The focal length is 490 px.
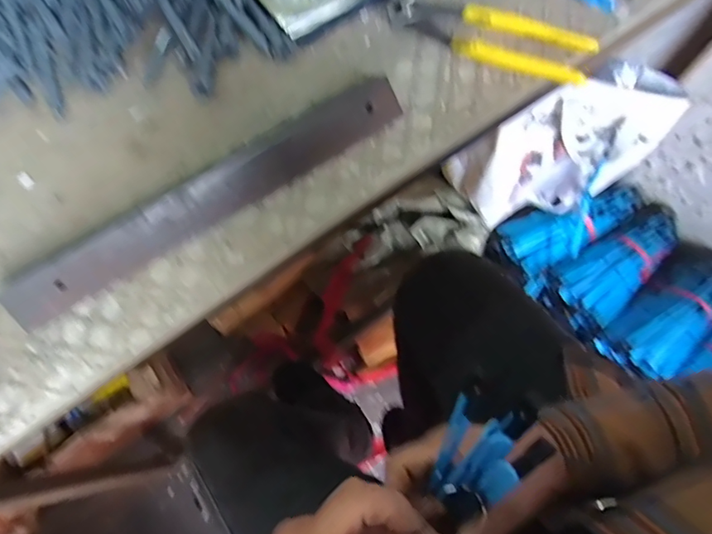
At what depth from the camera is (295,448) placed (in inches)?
22.00

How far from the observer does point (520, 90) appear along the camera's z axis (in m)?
0.399

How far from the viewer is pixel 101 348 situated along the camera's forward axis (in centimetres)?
33.4

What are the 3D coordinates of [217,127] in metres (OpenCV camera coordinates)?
(-0.113, -0.114, 0.390)

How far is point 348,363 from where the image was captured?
104.8 cm

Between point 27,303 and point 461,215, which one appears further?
point 461,215

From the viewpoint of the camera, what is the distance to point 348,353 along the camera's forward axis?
3.460ft

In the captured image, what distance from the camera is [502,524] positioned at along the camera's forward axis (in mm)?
283

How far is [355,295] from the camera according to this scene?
1096 mm

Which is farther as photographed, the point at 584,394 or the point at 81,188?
the point at 584,394

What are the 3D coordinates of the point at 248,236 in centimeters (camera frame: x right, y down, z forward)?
(-7.9, -2.3, 35.7)

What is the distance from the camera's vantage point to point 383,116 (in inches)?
14.83

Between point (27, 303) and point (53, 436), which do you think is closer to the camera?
point (27, 303)

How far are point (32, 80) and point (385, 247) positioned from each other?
2.458ft

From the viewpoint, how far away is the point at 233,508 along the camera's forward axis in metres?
0.492

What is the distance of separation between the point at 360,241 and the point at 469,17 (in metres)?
0.693

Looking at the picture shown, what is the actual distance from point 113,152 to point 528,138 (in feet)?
2.092

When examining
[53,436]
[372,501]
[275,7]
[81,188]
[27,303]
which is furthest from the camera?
[53,436]

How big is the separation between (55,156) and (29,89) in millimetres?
70

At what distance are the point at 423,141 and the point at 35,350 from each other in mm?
319

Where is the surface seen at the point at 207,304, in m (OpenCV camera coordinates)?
(-0.105, 0.026, 0.345)

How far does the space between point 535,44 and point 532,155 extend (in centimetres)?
45.5

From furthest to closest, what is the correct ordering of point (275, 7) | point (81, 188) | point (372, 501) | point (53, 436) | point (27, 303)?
point (53, 436) > point (275, 7) > point (81, 188) > point (27, 303) > point (372, 501)
